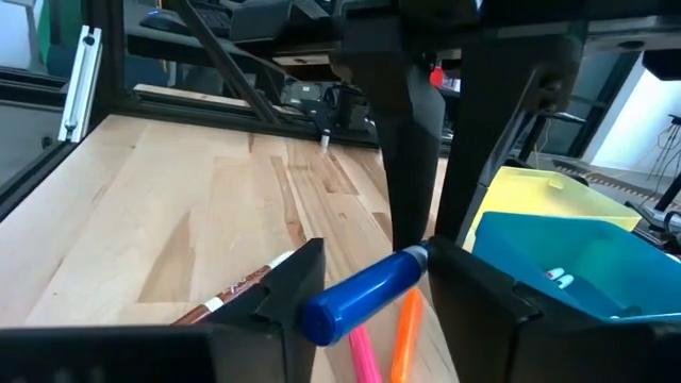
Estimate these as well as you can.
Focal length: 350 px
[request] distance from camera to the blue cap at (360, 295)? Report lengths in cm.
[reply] 8.1 centimeters from the camera.
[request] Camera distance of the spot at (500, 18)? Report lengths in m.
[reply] Its depth is about 0.111 meters.
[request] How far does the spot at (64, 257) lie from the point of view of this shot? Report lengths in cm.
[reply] Roughly 23.6 centimeters.
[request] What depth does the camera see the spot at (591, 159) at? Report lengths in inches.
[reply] 156.5 inches, roughly.
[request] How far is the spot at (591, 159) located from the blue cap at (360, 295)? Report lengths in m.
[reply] Around 4.847 meters.
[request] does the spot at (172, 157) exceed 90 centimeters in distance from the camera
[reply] Nope
